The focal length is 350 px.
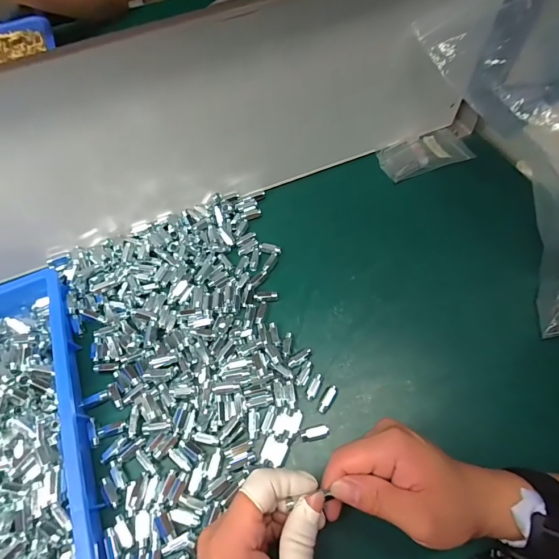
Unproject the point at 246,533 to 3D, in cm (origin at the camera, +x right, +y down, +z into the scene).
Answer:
(-2.0, 15.9, 22.1)

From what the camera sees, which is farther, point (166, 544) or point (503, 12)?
point (503, 12)

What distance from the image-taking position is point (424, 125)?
1.682 ft

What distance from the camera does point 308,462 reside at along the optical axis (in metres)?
0.333

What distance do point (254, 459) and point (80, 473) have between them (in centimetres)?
14.8

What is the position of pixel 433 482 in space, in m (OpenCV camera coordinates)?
(0.109, 0.144, 0.250)

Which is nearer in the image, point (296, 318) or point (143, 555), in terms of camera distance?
point (143, 555)

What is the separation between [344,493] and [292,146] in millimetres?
406

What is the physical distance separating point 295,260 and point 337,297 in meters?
0.074

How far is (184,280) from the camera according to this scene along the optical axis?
1.362ft

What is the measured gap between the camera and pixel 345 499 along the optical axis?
255mm

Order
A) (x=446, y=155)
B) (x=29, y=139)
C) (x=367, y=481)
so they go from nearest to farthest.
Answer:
(x=367, y=481), (x=29, y=139), (x=446, y=155)

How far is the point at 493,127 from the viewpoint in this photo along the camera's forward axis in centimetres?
50.1

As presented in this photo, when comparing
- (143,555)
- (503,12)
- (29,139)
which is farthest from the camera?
(503,12)

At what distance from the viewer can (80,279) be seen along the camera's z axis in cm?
42.1

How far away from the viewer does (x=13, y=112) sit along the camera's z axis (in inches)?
13.06

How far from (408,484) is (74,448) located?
0.277 metres

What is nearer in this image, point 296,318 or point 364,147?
point 296,318

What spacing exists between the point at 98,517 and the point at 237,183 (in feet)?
1.297

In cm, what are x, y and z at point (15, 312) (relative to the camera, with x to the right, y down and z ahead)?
(-30.9, 3.9, 41.2)

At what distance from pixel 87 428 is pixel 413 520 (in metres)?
0.298

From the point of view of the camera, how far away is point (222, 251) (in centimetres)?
44.1

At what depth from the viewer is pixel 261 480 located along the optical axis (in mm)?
240
